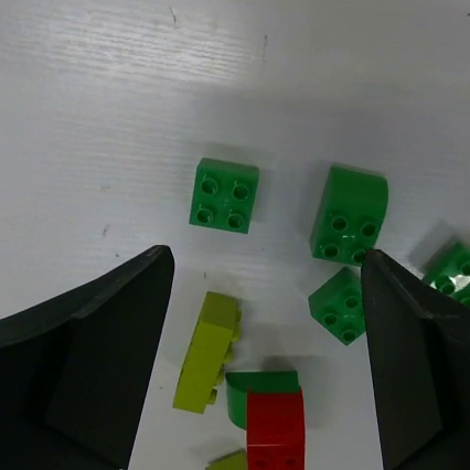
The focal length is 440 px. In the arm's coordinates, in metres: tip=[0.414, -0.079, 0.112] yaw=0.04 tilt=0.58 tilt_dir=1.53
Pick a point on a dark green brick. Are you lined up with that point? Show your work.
Dark green brick: at (459, 274)
Going straight down, the gripper lands at: (258, 196)
Offset right in the image ≈ 0.111 m
Offset up in the image ≈ -0.045 m
Image right, in the arm's axes = (cos(yaw), sin(yaw)) = (cos(0.04), sin(0.04)) = (0.999, 0.040)
Image up, in the arm's axes = (-sin(yaw), cos(yaw)) = (-0.040, 0.999)
Move = offset right * image right + offset up * image up = 0.111 * (0.999, 0.040) + (-0.045) * (-0.040, 0.999) = (0.113, -0.041) m
Target = tip + move = (0.414, -0.079) + (0.113, -0.041) = (0.527, -0.120) m
Distance to move = sqrt(0.113^2 + (-0.041)^2) = 0.120 m
Lined up (within 0.02 m)? 0.120 >= 0.02, so no
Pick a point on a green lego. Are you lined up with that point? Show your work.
Green lego: at (224, 185)
Going straight down, the gripper lands at: (258, 196)
Offset right in the image ≈ -0.018 m
Offset up in the image ≈ 0.006 m
Image right, in the arm's axes = (cos(yaw), sin(yaw)) = (cos(0.04), sin(0.04)) = (0.999, 0.040)
Image up, in the arm's axes = (-sin(yaw), cos(yaw)) = (-0.040, 0.999)
Move = offset right * image right + offset up * image up = -0.018 * (0.999, 0.040) + 0.006 * (-0.040, 0.999) = (-0.018, 0.005) m
Target = tip + move = (0.414, -0.079) + (-0.018, 0.005) = (0.396, -0.074) m
Distance to move = sqrt((-0.018)^2 + 0.005^2) = 0.019 m
Lined up (within 0.02 m)? 0.019 < 0.02, so yes
